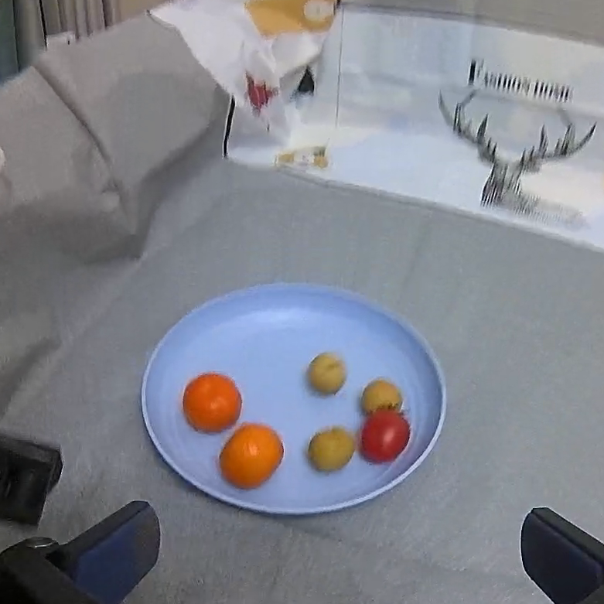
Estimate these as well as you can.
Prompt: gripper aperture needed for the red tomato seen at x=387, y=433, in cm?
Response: Roughly 3 cm.

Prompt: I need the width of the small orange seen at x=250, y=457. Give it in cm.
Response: Looks like 3 cm.

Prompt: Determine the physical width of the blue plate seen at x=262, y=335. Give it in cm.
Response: Around 19 cm across.

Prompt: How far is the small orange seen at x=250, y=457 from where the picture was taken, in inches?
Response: 13 in or so.

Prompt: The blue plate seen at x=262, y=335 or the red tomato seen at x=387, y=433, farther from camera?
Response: It's the blue plate.

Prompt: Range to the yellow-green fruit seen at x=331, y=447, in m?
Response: The camera is 0.34 m from the yellow-green fruit seen at x=331, y=447.

